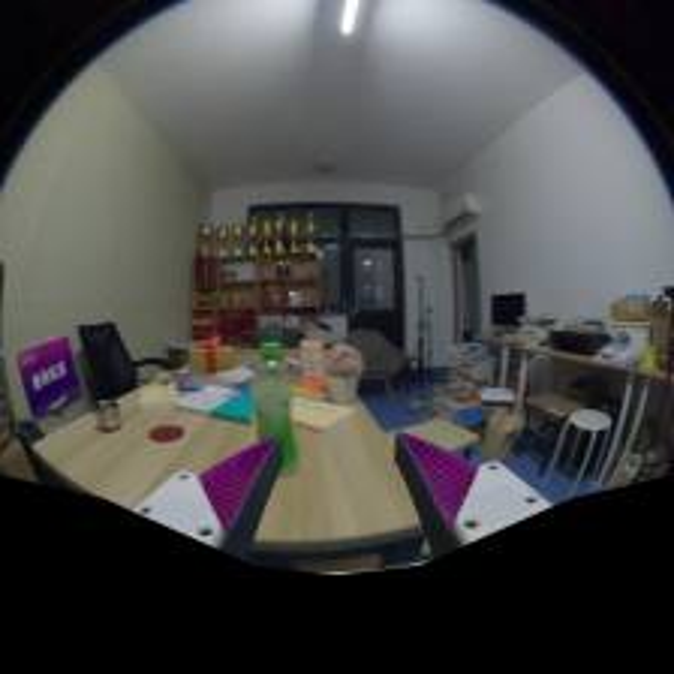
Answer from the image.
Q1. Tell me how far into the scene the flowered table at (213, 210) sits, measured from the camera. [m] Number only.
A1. Flowered table not visible

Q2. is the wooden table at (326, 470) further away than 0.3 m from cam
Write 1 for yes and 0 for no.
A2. 1

